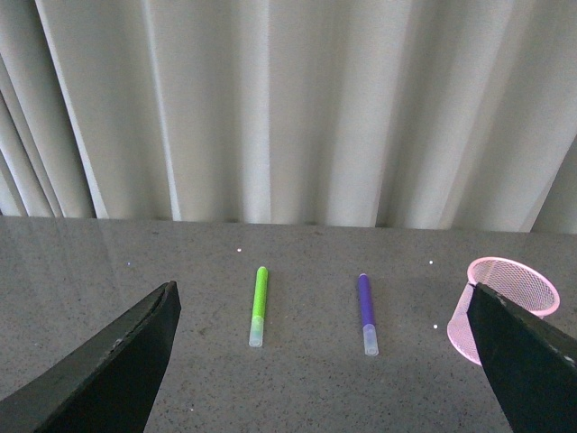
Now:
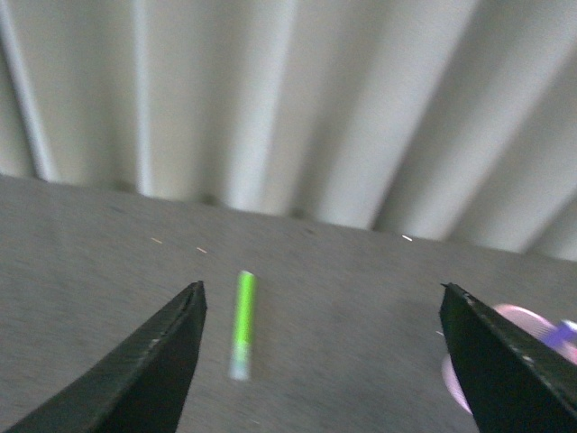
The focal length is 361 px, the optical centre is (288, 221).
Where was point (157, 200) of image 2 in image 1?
[185, 223]
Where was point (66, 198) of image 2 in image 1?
[114, 228]
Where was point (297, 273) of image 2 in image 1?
[307, 266]
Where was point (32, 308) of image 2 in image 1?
[92, 305]
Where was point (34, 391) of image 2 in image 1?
hidden
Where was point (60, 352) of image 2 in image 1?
hidden
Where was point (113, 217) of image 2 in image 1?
[151, 239]
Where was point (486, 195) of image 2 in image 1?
[479, 180]
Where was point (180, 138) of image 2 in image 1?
[199, 168]
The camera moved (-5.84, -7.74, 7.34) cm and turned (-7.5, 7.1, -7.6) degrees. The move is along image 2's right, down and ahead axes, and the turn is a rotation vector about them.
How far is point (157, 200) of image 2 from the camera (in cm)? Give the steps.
Match in image 1: (185, 223)
Lens distortion: small
Corrected for the turn = (185, 223) rotated by (7.5, -7.1, 7.6) degrees = (137, 157)
Disparity in y = 157 - 200 = -43 px
Pixels from centre = 157 - 221 = -64 px
Depth = (focal length · move down - pixels from centre · move ahead) / disparity = (361 · (-7.74) - (-64) · 7.34) / (-43) = (-2794.14 - (-469.76)) / (-43) = -2324.38 / (-43) = 54.1 cm
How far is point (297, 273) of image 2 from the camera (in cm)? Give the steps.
Match in image 1: (307, 266)
Lens distortion: small
Corrected for the turn = (307, 266) rotated by (7.5, -7.1, 7.6) degrees = (259, 218)
Disparity in y = 218 - 273 = -55 px
Pixels from centre = 218 - 221 = -3 px
Depth = (focal length · move down - pixels from centre · move ahead) / disparity = (361 · (-7.74) - (-3) · 7.34) / (-55) = (-2794.14 - (-22.02)) / (-55) = -2772.12 / (-55) = 50.4 cm
